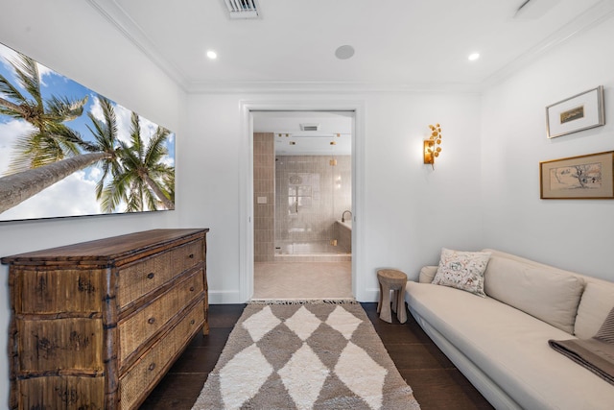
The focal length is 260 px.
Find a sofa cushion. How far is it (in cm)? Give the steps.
Location: (535, 290)
Opposite edges: (486, 271), (577, 307)
Size in the image = √((577 − 486)² + (307 − 271)²) = 98 px
Actual size ≈ 78.4 cm
Distance = focal length × actual size / size in the image = 260 × 78.4 / 98 = 208.0 cm
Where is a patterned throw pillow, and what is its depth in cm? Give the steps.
Location: (462, 270)
Opposite edges: (437, 268), (484, 272)
Size in the image = √((484 − 437)² + (272 − 268)²) = 47 px
Actual size ≈ 45.7 cm
Distance = focal length × actual size / size in the image = 260 × 45.7 / 47 = 252.8 cm
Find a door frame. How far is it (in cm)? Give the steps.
Location: (248, 186)
Opposite edges: (248, 300), (310, 100)
Size in the image = √((310 − 248)² + (300 − 100)²) = 209 px
Actual size ≈ 242.0 cm
Distance = focal length × actual size / size in the image = 260 × 242.0 / 209 = 301.1 cm
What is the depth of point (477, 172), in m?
3.074
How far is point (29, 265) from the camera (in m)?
1.471
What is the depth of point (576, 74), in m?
2.180
